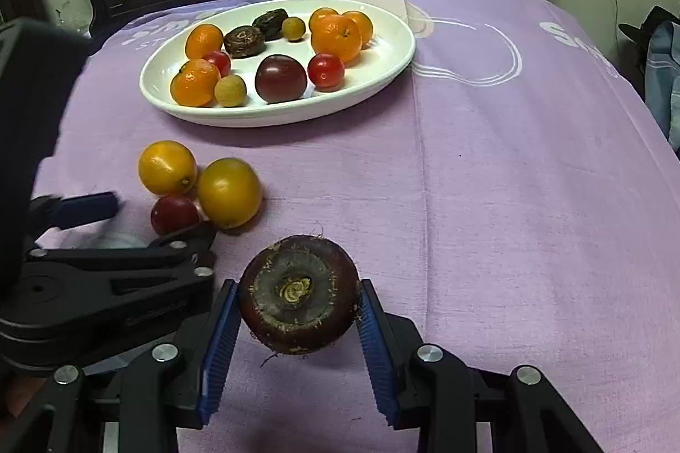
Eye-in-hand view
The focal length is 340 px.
**Question:** Is the dark brown fruit near (298, 290) thinner than 20 mm across?
Options: Yes | No
**Answer:** No

**Question:** From the camera's point of view, does the small red fruit near (325, 68) need to move closer or farther to get to the dark brown fruit near (298, 290)?
Options: closer | farther
**Answer:** closer

**Question:** Which side is the small red fruit near (325, 68) on compared to the purple cloth near (513, 203) in the image, right or left?
Options: right | left
**Answer:** left

**Question:** Tell me whether the white oval plate near (316, 103) is left or right of the purple cloth near (513, 203) in the image.
Options: right | left
**Answer:** left

**Question:** Horizontally in the image, is the dark brown fruit near (298, 290) on the left or the right of the purple cloth near (513, 203)?
Options: right | left
**Answer:** left

**Question:** Please state whether the small red fruit near (325, 68) is down or up from the dark brown fruit near (298, 290) in the image frame.
Options: up | down
**Answer:** up

